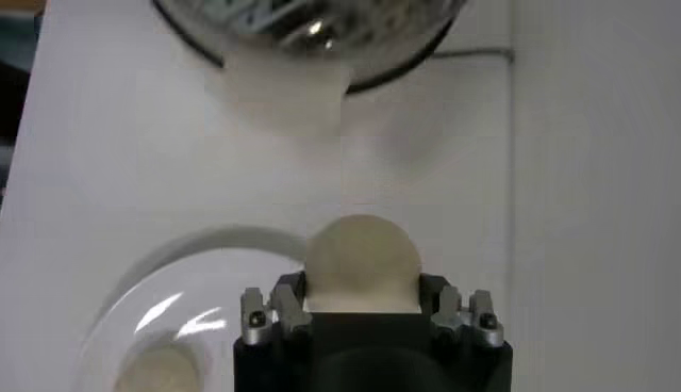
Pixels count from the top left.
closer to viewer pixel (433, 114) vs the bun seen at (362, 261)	The bun seen at (362, 261)
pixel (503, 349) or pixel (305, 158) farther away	Pixel (305, 158)
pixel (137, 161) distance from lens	40.1 cm
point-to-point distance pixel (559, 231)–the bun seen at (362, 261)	27.9 cm
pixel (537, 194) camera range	41.8 cm
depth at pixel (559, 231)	37.9 cm
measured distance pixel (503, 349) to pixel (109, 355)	38.8 cm
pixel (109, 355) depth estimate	35.7 cm
